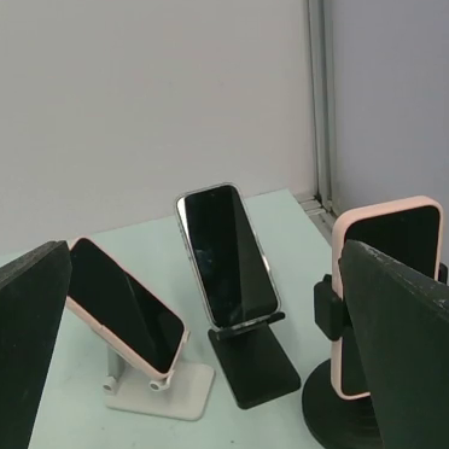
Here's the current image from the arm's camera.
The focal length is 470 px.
Q: If you covered the half of the photo that doesn't show the pink phone at [124, 314], which half would stay visible, left or right?
[1] left
[2] right
A: 1
Q: Is the pink phone at [124, 314] closer to the image's right edge than to its left edge?
[1] no
[2] yes
A: 1
